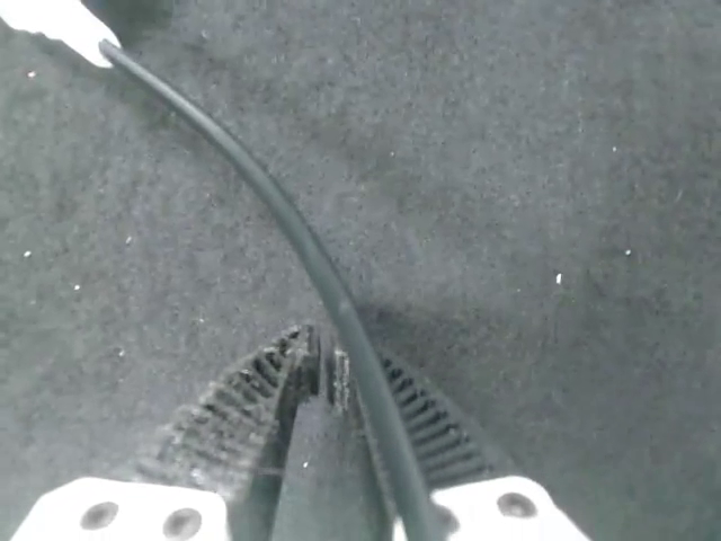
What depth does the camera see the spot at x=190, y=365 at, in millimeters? Close to 135 mm.
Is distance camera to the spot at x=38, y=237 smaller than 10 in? yes
